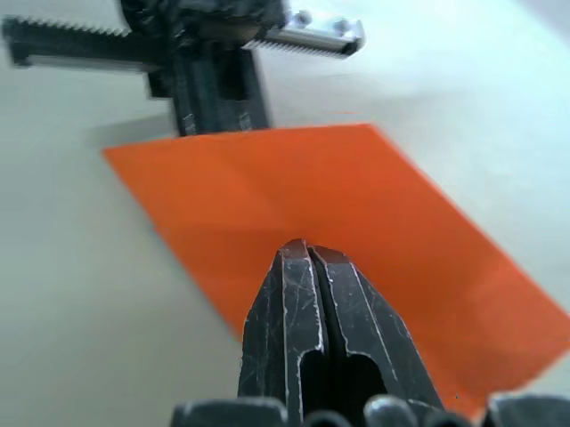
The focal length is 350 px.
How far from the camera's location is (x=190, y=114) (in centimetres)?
12.4

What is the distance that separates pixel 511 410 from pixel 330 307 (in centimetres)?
3.2

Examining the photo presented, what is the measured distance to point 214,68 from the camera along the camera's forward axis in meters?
0.13

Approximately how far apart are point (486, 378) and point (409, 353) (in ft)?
0.14

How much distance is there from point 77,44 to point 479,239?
0.15 meters

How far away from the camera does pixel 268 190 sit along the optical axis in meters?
0.11

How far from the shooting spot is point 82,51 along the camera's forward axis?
121mm

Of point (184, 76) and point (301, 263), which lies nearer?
point (301, 263)

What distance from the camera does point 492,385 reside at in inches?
3.38

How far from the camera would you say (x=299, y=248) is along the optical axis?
0.282ft

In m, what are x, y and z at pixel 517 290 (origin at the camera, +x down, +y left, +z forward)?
(0.022, -0.065, 0.096)

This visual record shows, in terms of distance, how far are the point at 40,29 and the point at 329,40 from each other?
0.340 feet

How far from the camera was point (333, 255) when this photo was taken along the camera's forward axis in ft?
0.28

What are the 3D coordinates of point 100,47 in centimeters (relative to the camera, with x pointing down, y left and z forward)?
(-5.9, 6.7, 12.4)

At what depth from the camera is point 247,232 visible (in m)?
0.11

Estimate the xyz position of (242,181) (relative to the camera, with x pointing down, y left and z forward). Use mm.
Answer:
(-10, 14, 115)

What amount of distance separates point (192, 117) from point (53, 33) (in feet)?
0.18

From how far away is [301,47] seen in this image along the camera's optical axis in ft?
0.46

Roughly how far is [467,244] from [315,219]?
0.144ft

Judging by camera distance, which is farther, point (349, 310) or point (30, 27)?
point (30, 27)
